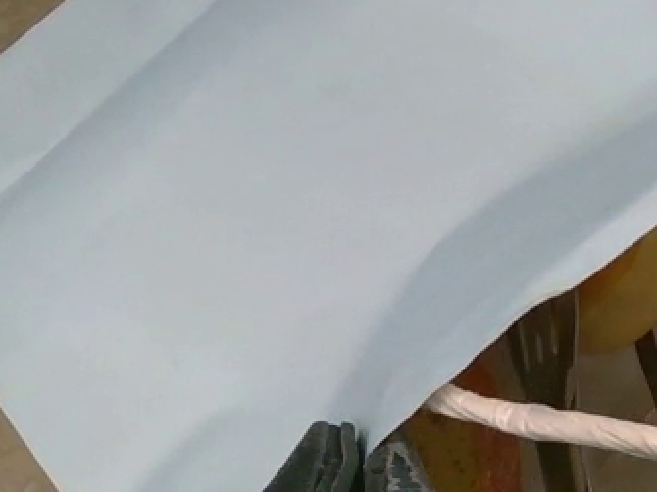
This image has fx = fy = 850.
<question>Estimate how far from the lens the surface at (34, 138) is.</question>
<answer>0.265 meters.</answer>
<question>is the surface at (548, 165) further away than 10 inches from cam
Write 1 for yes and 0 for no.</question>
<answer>0</answer>
